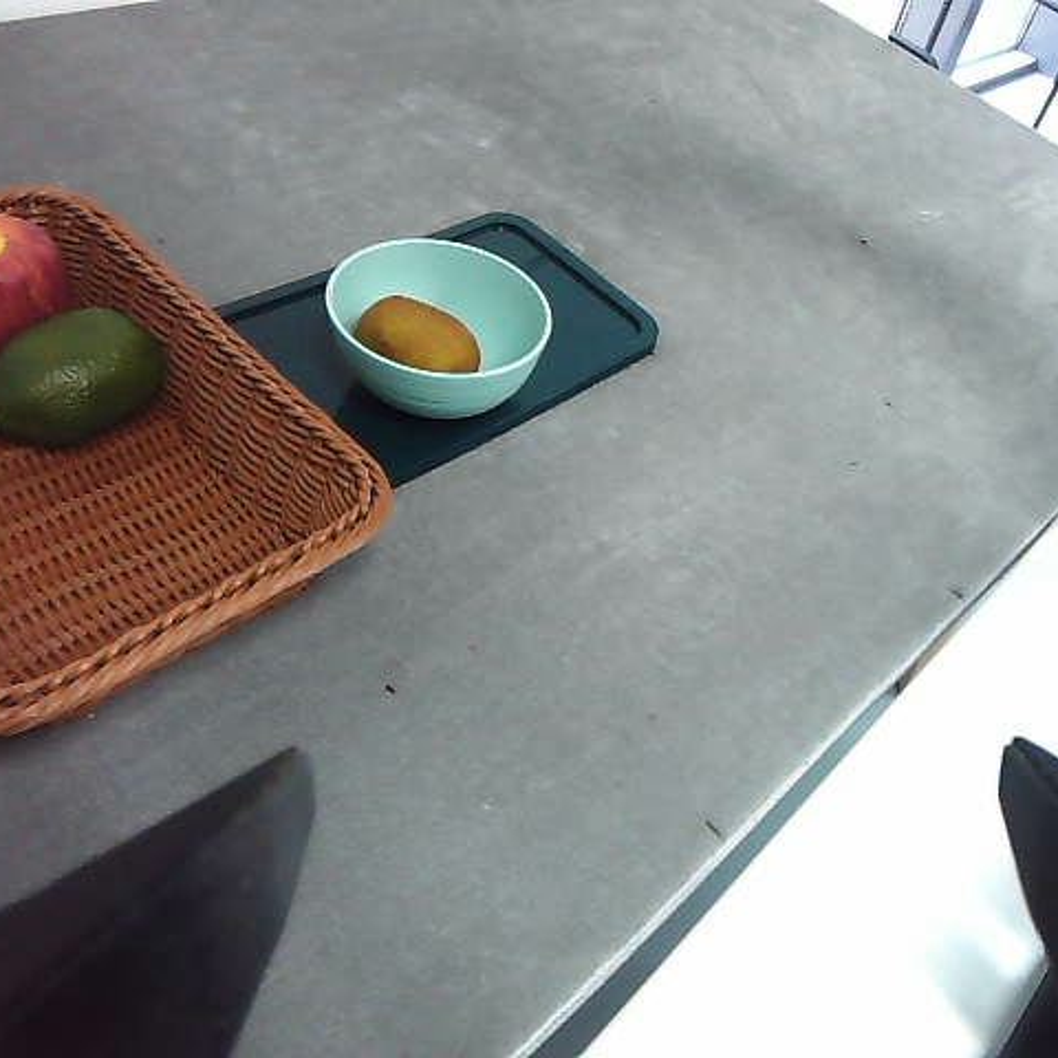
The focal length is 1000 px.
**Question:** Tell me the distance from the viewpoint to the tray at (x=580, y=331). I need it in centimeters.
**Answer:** 65.2 cm

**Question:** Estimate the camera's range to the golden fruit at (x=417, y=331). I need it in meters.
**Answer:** 0.543 m

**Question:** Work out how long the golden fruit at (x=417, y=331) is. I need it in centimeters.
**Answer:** 6.6 cm

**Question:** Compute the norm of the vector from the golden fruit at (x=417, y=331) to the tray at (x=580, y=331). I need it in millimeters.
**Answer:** 137 mm

